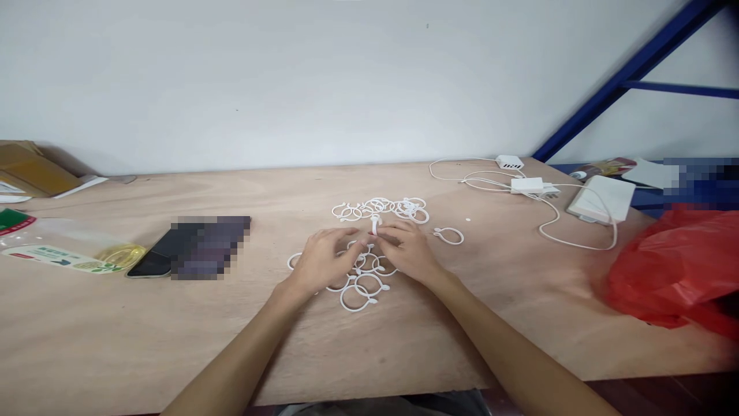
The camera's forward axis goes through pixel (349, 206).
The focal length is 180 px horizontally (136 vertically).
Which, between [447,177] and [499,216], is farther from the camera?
[447,177]

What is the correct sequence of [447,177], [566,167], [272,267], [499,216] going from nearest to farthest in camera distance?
[272,267] → [499,216] → [447,177] → [566,167]

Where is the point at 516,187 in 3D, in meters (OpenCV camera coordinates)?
(0.410, -0.062, 0.439)

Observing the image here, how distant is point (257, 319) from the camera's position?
20.1 centimetres

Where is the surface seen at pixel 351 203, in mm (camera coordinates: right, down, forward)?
(4, -10, 434)

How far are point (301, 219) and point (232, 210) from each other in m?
0.18

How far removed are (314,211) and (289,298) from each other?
0.24 meters

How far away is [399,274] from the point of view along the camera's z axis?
0.29 meters

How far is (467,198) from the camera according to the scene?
0.44 metres

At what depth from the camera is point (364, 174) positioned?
537 millimetres

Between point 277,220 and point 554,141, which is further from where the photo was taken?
point 554,141

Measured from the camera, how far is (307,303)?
0.875ft

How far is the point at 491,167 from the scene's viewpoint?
55.2 centimetres

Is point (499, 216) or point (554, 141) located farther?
point (554, 141)

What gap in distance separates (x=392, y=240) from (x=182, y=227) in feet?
1.37

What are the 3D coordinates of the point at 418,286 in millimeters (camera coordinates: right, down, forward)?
(107, 165, 279)

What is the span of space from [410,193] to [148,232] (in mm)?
602

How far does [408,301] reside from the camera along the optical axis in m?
0.26

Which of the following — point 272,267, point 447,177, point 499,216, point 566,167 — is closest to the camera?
point 272,267

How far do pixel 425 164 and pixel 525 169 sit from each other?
12.01 inches

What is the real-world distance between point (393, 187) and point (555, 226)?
34.9cm

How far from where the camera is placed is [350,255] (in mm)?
252

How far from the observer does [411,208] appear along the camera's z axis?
1.329 feet
